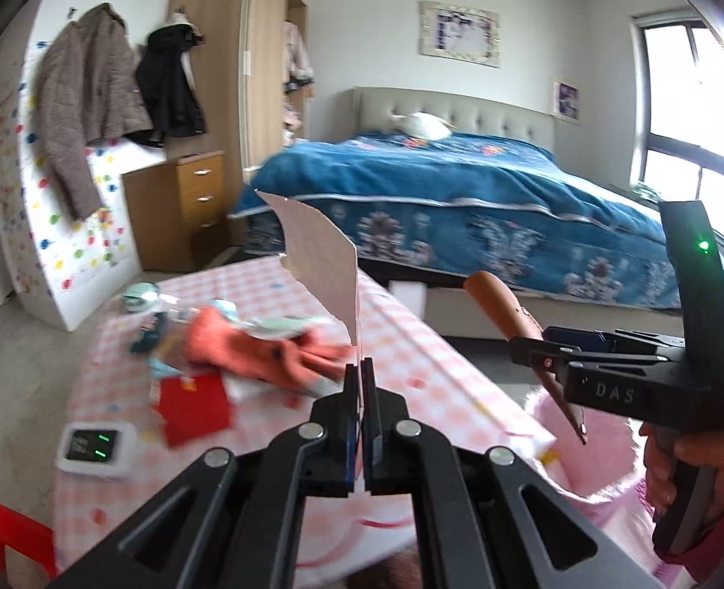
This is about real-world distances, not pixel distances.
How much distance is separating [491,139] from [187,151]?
7.122 ft

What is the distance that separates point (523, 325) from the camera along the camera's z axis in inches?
7.29

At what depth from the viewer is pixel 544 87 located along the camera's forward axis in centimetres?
190.5

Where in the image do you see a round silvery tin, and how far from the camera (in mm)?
(141, 294), 356 mm

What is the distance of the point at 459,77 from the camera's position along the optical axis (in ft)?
6.594

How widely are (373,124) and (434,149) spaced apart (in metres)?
0.658

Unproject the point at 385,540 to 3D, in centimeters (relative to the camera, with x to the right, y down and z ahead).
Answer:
(1.6, 16.0, 14.4)

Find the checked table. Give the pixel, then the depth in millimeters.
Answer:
(435, 357), 305 millimeters

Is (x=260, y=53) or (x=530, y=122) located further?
(x=530, y=122)

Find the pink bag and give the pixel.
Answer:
[598, 463]

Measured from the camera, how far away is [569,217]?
0.550m

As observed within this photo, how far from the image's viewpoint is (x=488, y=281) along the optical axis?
0.660ft

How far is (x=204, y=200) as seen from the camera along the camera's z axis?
132.3 centimetres

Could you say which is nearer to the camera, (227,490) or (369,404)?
(227,490)

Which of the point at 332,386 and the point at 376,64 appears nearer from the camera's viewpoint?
the point at 332,386

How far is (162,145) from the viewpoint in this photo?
4.289 feet

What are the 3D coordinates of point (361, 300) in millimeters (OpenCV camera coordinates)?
(-1, 8, 399)

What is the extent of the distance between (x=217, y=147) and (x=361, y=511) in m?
1.744

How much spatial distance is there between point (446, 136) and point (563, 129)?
1.285 metres

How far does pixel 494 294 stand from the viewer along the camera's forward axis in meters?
0.197

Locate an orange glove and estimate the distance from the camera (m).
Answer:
(257,349), 0.264 m

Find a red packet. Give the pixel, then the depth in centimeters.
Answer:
[192, 407], 21.8 centimeters
